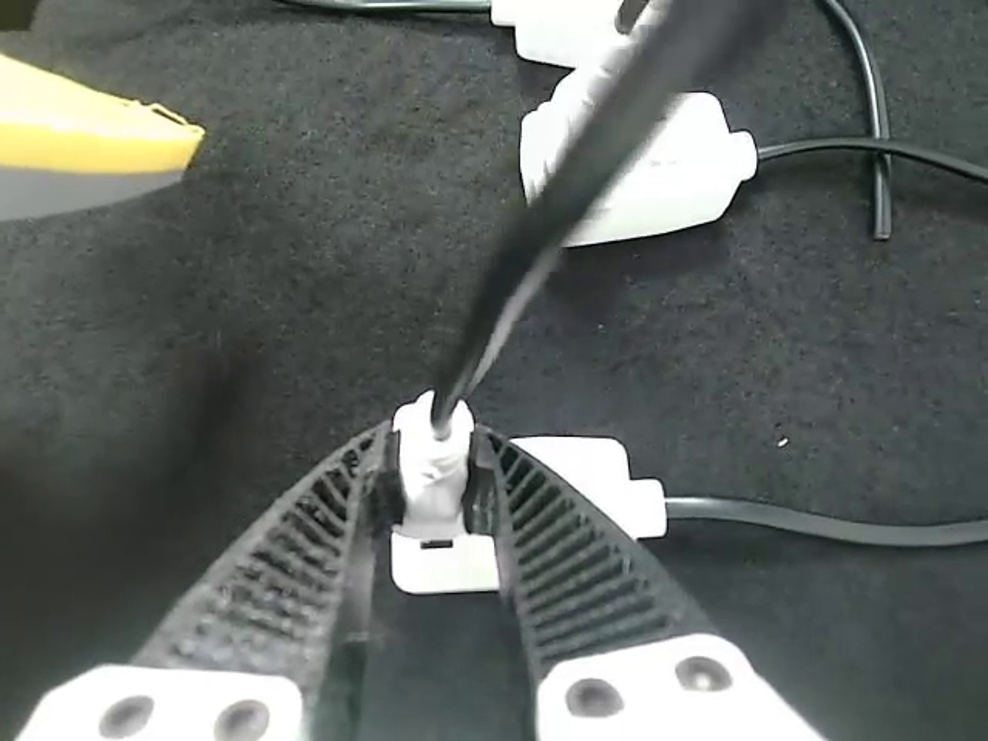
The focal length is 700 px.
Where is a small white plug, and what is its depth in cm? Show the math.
Position in the image: (429, 463)
Opposite edges: (399, 465), (466, 465)
Apparent span = 466 − 399 = 67 px
Real span ≈ 1.2 cm
Distance = focal length × real span ÷ apparent span = 700 × 1.2 ÷ 67 = 12.5 cm
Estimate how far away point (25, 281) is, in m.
0.17
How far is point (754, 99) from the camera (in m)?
0.18
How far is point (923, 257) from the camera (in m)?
0.17
